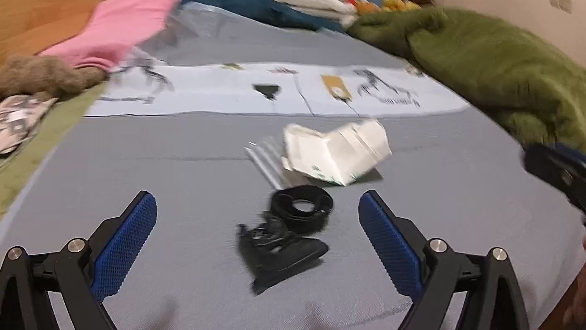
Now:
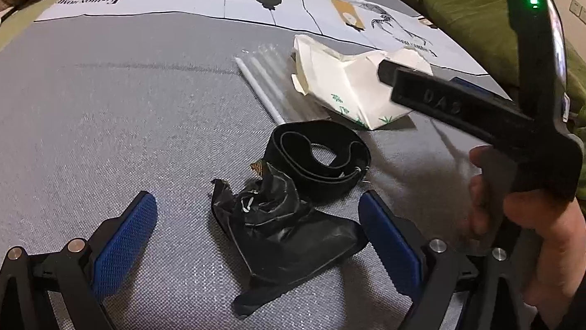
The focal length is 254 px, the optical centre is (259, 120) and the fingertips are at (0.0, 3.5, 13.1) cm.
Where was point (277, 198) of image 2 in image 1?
[274, 230]
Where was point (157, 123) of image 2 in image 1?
[195, 196]
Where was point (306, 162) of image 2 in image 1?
[291, 210]
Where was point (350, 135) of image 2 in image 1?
[321, 192]
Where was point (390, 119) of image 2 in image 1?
[358, 174]
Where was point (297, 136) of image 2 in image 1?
[285, 196]
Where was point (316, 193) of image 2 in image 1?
[296, 228]
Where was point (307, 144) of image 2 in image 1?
[291, 201]
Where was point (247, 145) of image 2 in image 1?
[258, 205]
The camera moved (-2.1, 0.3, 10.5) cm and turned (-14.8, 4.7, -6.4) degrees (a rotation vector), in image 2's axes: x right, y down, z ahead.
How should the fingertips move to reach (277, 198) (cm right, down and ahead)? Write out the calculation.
In image 1: (274, 230)
Lens distortion: too large to triangulate
Depth by eye ≈ 11.2 cm
Right of the camera = (x - centre x) · depth / focal length = (277 - 259) · 11.2 / 254 = 0.8 cm
Down from the camera = (y - centre y) · depth / focal length = (198 - 120) · 11.2 / 254 = 3.4 cm
From the fingertips = (right, down, depth) - fingertips = (0.8, 3.4, 11.2) - (0.0, 3.5, 13.1) = (0.8, -0.1, -1.9) cm
Between the fingers? yes
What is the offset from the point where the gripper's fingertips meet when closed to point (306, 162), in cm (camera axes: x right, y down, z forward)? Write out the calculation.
In image 1: (291, 210)
Lens distortion: small
Corrected for the turn = (291, 210) rotated by (14.8, -4.7, 6.4) degrees = (263, 142)
Shift in x = 263 - 306 = -43 px
Pixels from centre = 263 - 259 = 4 px
Depth = (focal length · move right - pixels from centre · move ahead) / shift = (254 · (-2.1) - 4 · 10.5) / (-43) = (-533.4 - 42) / (-43) = -575.4 / (-43) = 13.4 cm
Right of the camera = (x - centre x) · depth / focal length = (306 - 259) · 13.4 / 254 = 2.5 cm
Down from the camera = (y - centre y) · depth / focal length = (162 - 120) · 13.4 / 254 = 2.2 cm
From the fingertips = (right, down, depth) - fingertips = (2.5, 2.2, 13.4) - (0.0, 3.5, 13.1) = (2.5, -1.3, 0.3) cm
Between the fingers? maybe
